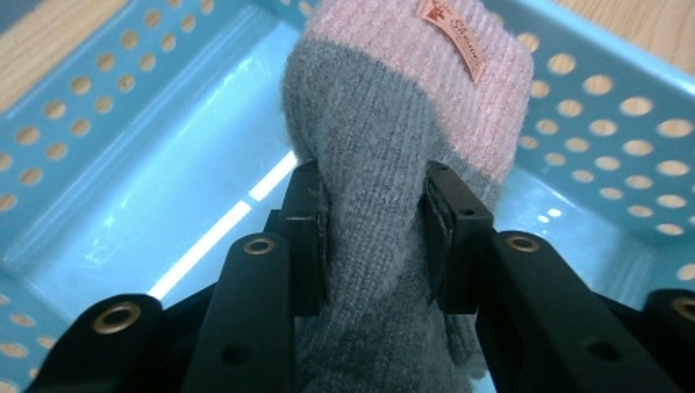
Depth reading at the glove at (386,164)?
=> The camera is 3.6 inches from the glove at (386,164).
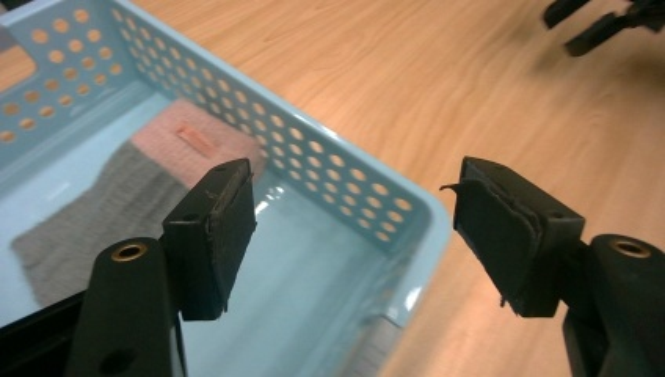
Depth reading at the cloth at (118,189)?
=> The camera is 9.3 inches from the cloth at (118,189).
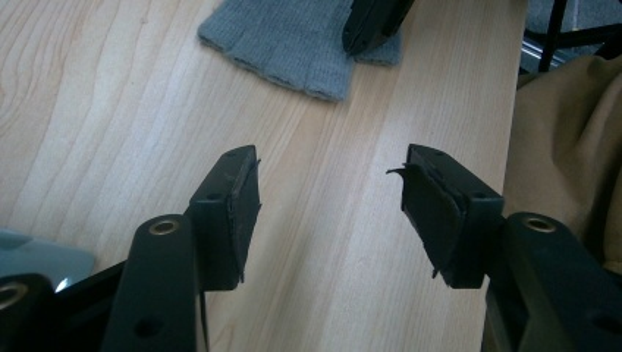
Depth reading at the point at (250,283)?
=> The camera is 6.0 inches from the point at (250,283).
